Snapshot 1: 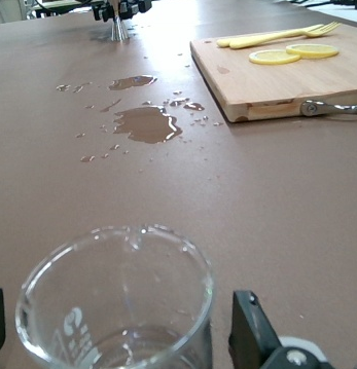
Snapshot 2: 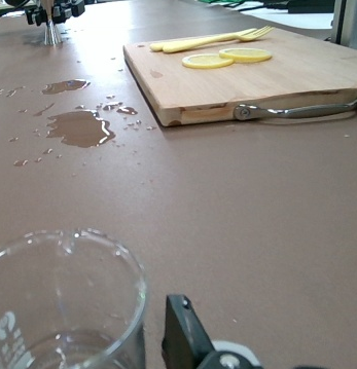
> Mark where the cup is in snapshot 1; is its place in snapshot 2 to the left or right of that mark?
left
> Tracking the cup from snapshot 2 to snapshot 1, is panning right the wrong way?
no
